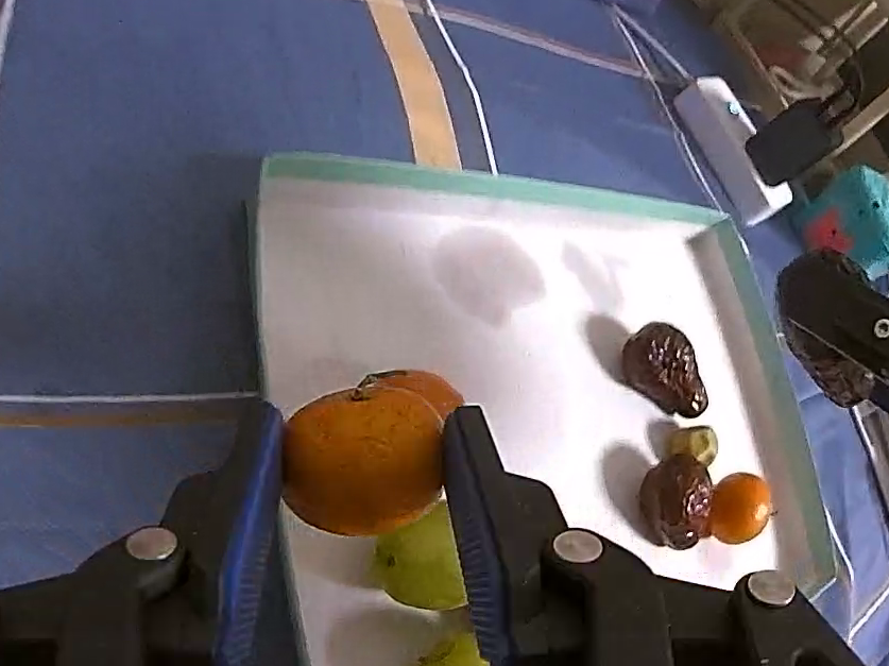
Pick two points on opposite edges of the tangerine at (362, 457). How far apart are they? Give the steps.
Real span ≈ 3.2 cm
Edges: (355, 536), (371, 376)
Span in pixels = √((371 - 355)² + (536 - 376)²) = 161 px
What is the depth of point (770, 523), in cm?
28.6
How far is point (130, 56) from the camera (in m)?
0.272
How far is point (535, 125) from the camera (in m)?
0.355
